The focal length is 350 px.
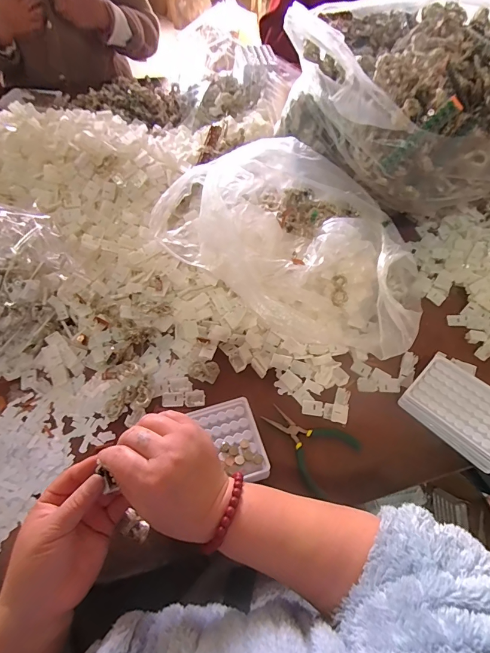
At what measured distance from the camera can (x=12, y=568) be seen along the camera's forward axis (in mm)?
282

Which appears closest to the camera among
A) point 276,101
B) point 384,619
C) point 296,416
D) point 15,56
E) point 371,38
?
point 384,619

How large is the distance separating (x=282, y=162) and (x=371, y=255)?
8.48 inches

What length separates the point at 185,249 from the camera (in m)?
0.537

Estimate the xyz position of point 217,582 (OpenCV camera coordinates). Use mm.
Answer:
(-33, 307, 420)

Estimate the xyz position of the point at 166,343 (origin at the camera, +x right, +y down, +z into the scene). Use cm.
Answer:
(-11.7, 2.5, 52.7)

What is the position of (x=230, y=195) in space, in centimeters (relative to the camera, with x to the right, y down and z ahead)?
(-2.1, -18.5, 49.6)

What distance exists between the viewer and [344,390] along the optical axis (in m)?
0.492

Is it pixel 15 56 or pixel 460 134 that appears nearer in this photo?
pixel 460 134

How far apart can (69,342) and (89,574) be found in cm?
30.6

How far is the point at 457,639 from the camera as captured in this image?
8.04 inches

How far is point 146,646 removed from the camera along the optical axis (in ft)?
0.909

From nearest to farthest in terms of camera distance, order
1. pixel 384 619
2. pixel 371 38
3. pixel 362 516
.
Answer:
pixel 384 619
pixel 362 516
pixel 371 38

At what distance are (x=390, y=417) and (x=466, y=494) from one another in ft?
1.890

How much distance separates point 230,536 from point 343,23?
2.568 feet

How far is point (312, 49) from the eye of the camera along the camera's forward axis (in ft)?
1.772

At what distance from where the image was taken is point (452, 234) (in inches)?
26.74

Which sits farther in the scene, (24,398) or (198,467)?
(24,398)

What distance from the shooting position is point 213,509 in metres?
0.287

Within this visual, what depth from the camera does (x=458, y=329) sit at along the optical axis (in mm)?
572

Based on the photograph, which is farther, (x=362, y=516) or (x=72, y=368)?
(x=72, y=368)

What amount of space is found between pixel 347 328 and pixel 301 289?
0.106 meters

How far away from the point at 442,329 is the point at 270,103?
642 mm
